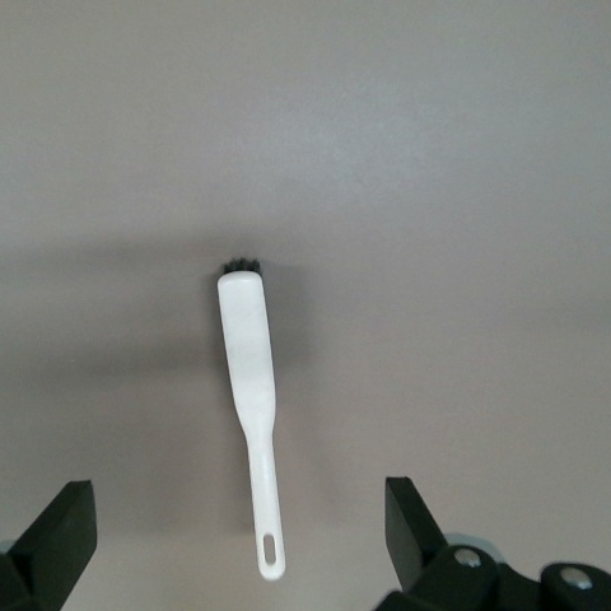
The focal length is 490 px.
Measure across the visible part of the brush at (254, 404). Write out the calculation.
Physical span ~ 30.7 cm
Endpoints: (237, 260), (276, 578)
Apparent span = sqrt((276 - 237)**2 + (578 - 260)**2) = 320 px
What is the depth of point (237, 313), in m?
0.424
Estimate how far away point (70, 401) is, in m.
0.494
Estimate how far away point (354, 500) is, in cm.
52.2
